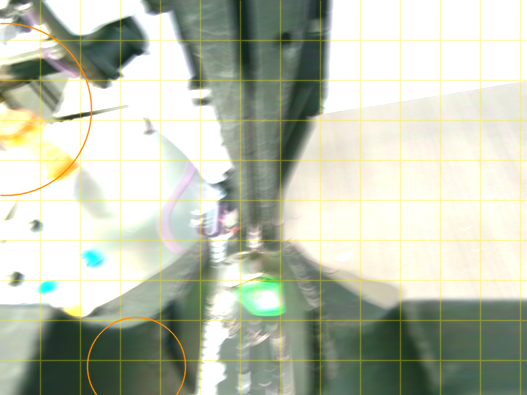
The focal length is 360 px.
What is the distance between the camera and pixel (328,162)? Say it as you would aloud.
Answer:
Six hundred sixty-nine millimetres
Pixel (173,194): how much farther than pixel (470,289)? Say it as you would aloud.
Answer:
Two hundred millimetres
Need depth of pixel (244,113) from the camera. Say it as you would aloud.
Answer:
One hundred forty-five millimetres
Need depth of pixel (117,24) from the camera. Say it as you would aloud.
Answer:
Four hundred thirty-four millimetres
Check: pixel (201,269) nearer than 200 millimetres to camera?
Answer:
Yes
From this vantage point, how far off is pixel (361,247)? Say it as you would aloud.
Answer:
Five hundred sixty-seven millimetres
